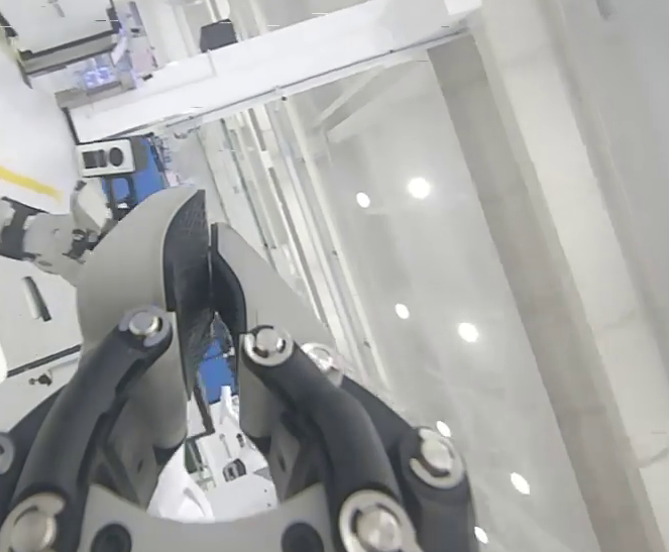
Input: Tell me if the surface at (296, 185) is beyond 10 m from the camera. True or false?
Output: False
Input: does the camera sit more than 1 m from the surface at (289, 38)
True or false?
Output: True
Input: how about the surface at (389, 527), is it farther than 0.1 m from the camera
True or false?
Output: False
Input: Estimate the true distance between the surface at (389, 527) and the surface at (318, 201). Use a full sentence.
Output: Between the surface at (389, 527) and the surface at (318, 201), the distance is 4.86 m.
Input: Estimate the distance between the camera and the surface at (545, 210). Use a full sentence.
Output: Measured from the camera, the surface at (545, 210) is 2.70 m away.
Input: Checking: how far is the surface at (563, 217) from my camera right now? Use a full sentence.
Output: The distance from the camera to the surface at (563, 217) comes out to 2.71 m.
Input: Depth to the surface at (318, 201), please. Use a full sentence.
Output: The estimated depth of the surface at (318, 201) from the camera is 4.86 m.
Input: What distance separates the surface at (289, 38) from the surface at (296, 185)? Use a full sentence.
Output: The 3D distance between the surface at (289, 38) and the surface at (296, 185) comes to 2.12 m.
